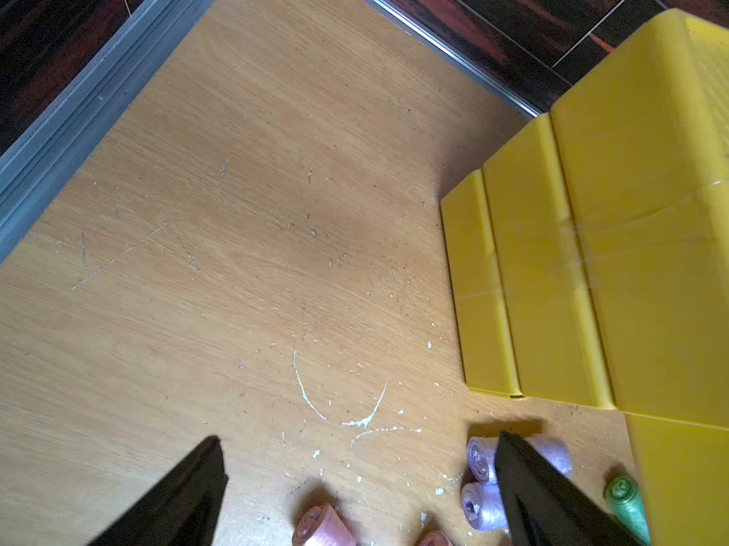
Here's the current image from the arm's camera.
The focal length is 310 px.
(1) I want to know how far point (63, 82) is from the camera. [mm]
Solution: 293 mm
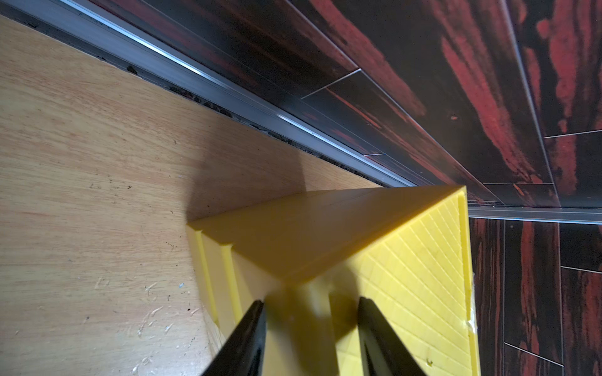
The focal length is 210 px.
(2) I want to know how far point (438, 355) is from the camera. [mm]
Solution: 150 mm
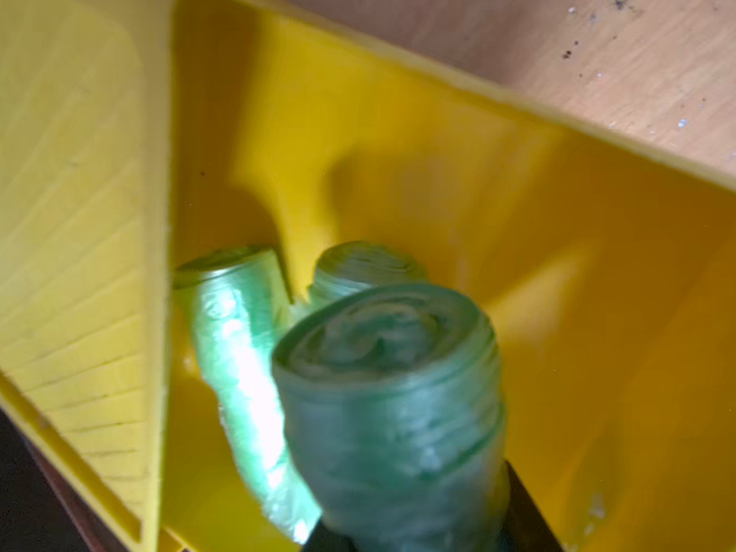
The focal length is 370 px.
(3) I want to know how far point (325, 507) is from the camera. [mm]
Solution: 66 mm
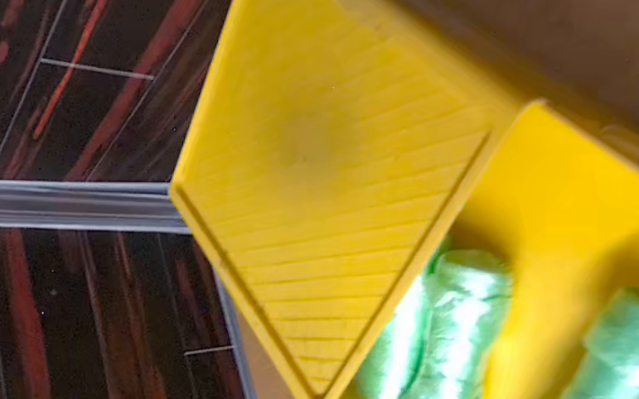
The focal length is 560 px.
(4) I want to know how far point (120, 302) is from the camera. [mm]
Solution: 691 mm
